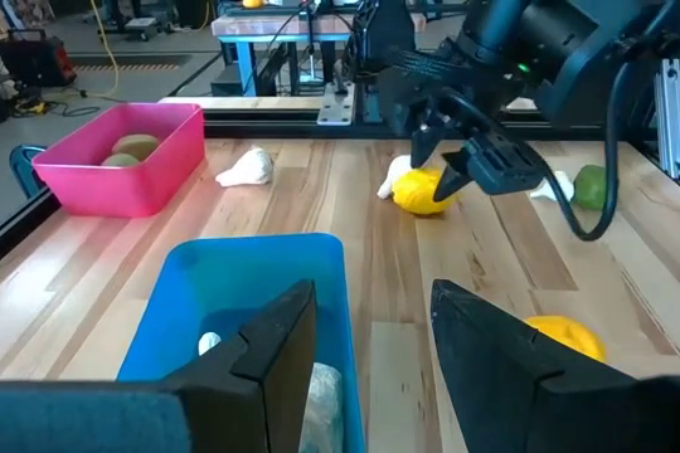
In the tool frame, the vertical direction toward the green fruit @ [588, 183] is down.
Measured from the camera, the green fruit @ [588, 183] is 42.6 centimetres away.
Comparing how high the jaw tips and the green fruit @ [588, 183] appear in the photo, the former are lower.
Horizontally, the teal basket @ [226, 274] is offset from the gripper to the left.
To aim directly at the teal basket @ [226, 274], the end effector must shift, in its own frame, down.
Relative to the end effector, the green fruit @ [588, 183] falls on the right.
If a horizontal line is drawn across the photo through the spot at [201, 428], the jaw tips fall above it.
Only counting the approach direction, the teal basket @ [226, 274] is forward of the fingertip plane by 19.0 centimetres.
